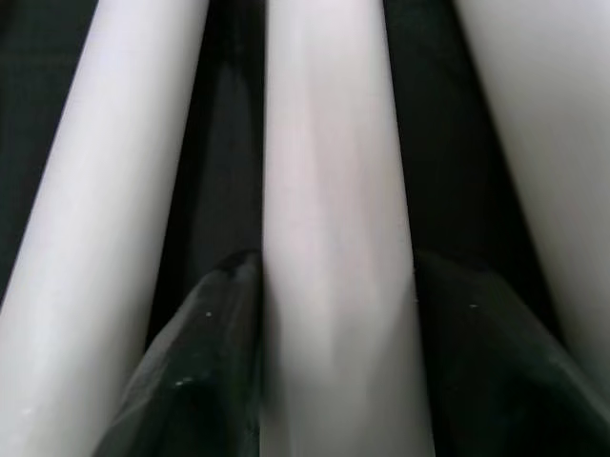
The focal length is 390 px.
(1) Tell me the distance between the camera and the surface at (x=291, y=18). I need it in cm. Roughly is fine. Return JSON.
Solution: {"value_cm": 10}
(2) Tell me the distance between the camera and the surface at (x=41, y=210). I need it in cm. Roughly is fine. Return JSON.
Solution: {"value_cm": 9}
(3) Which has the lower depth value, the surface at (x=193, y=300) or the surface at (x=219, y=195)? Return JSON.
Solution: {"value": "surface at (x=193, y=300)"}
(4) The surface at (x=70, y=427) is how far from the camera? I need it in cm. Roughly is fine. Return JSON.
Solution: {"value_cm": 7}
